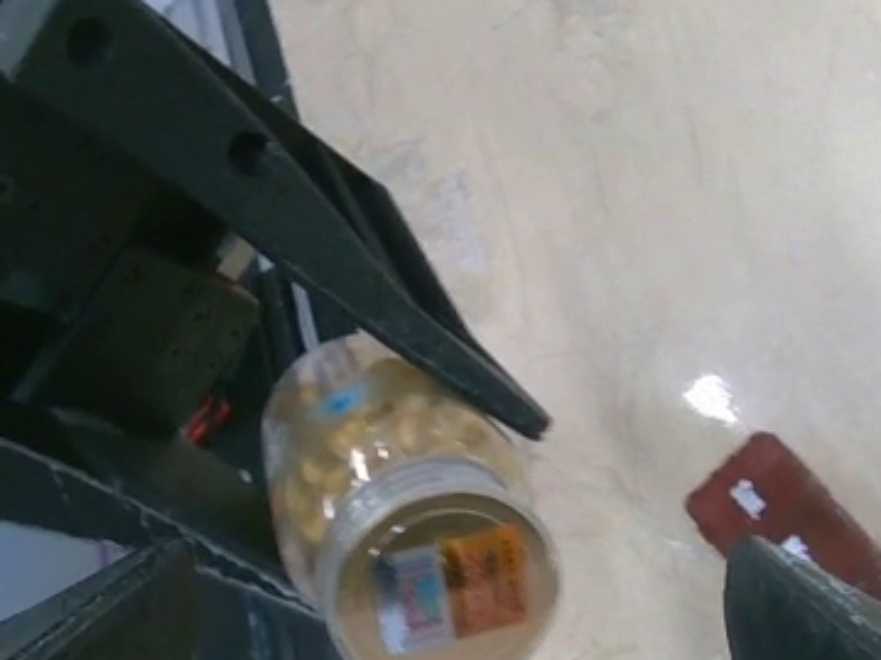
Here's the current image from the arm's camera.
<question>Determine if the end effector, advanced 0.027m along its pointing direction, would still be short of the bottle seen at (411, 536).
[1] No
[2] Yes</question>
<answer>[1]</answer>
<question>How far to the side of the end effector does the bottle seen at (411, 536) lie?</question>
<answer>0.008m to the left.</answer>
